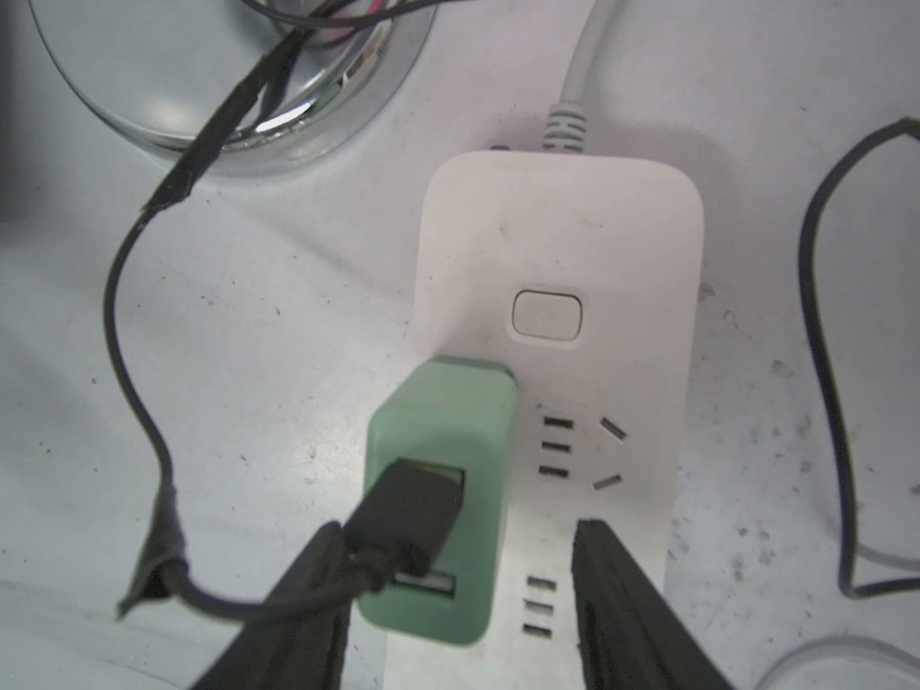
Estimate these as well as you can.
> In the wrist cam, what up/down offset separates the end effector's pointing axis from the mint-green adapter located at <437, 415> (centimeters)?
Up: 3.0 centimeters
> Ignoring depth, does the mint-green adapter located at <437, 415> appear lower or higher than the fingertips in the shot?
Higher
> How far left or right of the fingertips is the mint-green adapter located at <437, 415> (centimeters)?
Left: 0.7 centimeters
